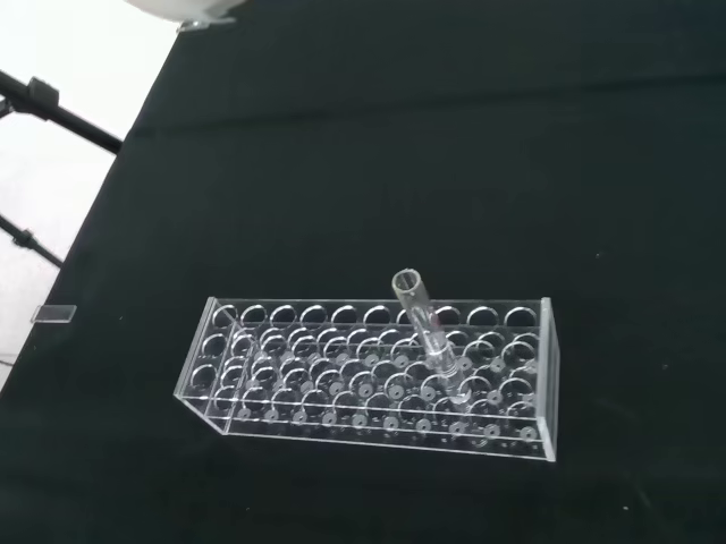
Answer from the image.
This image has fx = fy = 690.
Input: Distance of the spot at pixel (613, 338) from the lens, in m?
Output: Approximately 0.485 meters.
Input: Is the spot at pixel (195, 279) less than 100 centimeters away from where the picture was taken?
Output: Yep.
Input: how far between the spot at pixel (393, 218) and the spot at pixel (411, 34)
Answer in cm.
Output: Approximately 25.2 centimeters.
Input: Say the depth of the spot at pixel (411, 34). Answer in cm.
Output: Approximately 74.6 centimeters.
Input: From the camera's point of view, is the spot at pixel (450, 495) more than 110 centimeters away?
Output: Nope.
